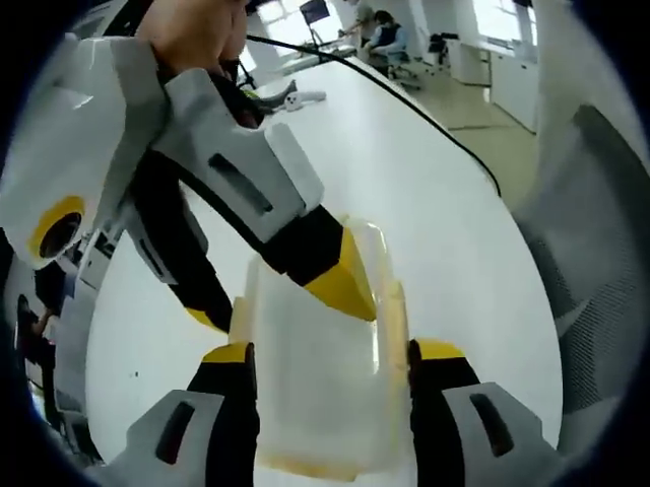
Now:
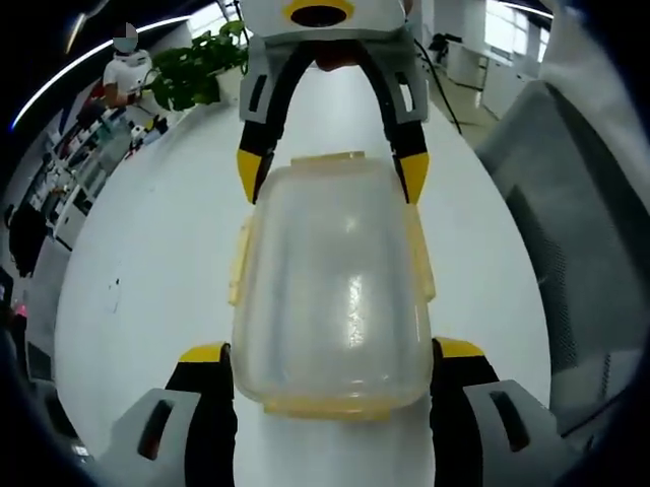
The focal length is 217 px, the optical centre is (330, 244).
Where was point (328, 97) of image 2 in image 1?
[327, 148]
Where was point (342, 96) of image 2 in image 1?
[343, 145]
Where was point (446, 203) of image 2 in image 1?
[476, 329]
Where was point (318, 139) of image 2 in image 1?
hidden
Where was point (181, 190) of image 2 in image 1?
hidden
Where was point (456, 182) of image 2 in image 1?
[492, 286]
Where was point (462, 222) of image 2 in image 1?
[492, 355]
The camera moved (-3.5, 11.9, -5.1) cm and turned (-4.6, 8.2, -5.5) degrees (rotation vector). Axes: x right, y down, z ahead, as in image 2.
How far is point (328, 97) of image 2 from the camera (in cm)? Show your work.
Match in image 1: (327, 148)
Lens distortion: too large to triangulate
Depth by eye ~ 40.0 cm
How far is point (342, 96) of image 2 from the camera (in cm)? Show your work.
Match in image 1: (343, 145)
Lens distortion: too large to triangulate
Depth by eye ~ 39.5 cm
